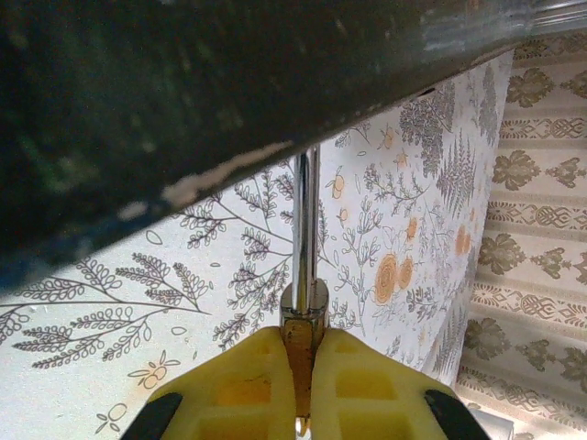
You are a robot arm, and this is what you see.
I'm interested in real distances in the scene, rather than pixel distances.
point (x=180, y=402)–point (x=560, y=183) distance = 65.7cm
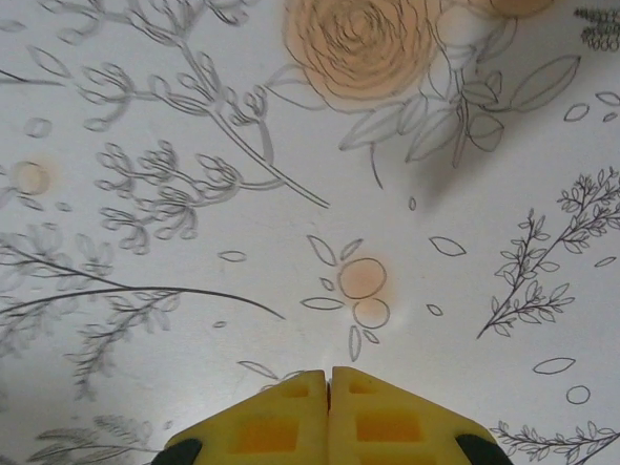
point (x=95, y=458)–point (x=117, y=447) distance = 0.8cm
